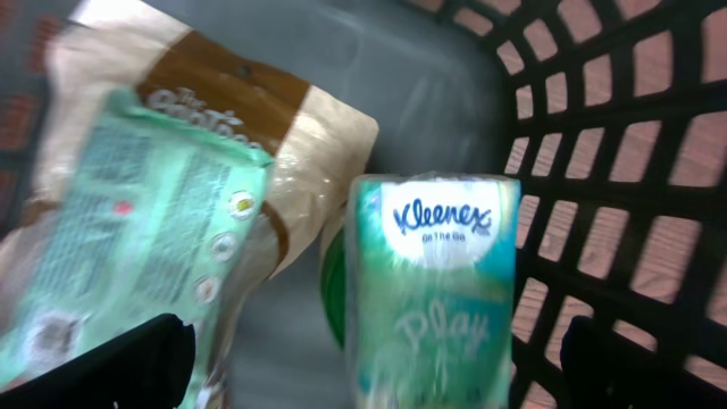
<question>Next target the tan Pantree snack bag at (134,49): what gripper-frame move gets the fingertips there?</question>
<answer>11.1 centimetres to the left, 6.2 centimetres up, 12.2 centimetres forward</answer>
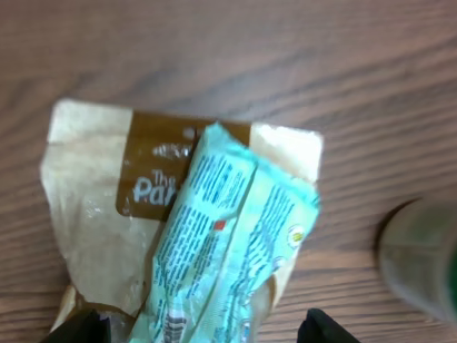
<question>Next target the tan Pantree snack bag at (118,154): what gripper-frame move gets the fingertips there?</question>
<answer>3.9 centimetres to the left, 1.0 centimetres up, 11.4 centimetres forward</answer>
